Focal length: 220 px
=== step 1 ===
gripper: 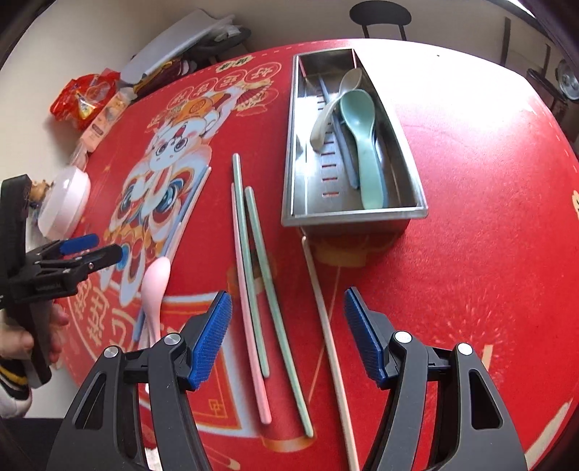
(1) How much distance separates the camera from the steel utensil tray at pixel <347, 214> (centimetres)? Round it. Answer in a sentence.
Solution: The camera is 13 cm from the steel utensil tray at pixel <347, 214>.
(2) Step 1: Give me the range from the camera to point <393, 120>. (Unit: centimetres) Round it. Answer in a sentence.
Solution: The camera is 15 cm from point <393, 120>.
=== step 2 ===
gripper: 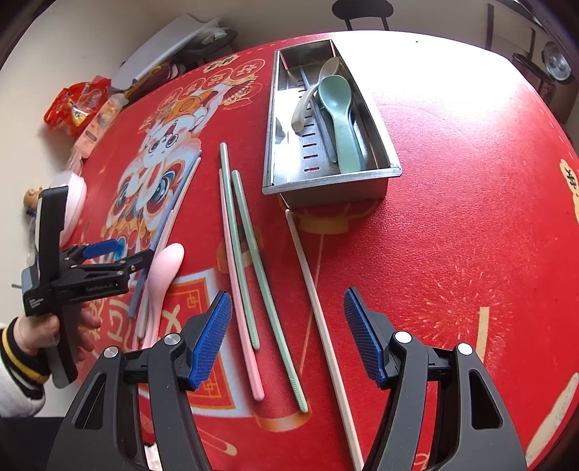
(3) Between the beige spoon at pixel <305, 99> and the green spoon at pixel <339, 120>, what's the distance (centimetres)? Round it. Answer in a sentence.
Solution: It comes to 6 cm.
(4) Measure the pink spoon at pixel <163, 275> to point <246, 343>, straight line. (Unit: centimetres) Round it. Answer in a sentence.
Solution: They're about 10 cm apart.
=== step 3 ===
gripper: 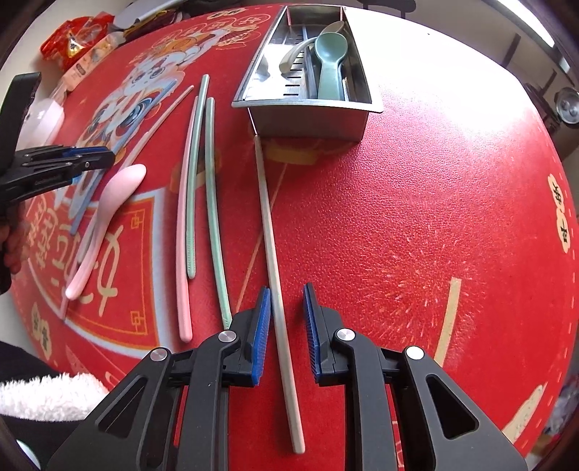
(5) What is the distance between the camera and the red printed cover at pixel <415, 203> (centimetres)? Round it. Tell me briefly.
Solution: Roughly 13 cm.
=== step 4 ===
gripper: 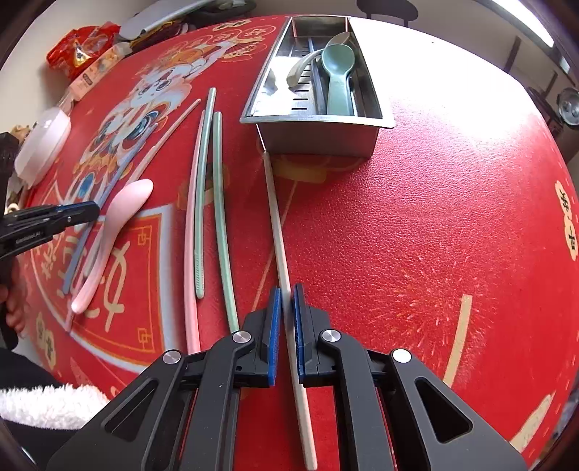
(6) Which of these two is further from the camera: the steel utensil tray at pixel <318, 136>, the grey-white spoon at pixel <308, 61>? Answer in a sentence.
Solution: My answer is the grey-white spoon.
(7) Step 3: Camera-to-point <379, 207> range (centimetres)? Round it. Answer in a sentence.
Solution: It's 14 cm away.
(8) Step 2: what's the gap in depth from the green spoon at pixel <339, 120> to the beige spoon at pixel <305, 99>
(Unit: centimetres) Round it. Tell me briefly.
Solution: Around 3 cm deeper.
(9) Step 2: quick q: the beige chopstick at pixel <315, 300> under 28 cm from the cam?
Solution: yes
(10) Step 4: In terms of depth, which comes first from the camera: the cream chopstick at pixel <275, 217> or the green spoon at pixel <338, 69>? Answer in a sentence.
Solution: The cream chopstick is the nearer one.
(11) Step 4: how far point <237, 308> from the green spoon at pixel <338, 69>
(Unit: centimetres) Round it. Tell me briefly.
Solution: About 23 cm apart.
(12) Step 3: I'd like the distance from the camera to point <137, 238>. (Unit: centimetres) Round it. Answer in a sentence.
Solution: It's 15 cm away.
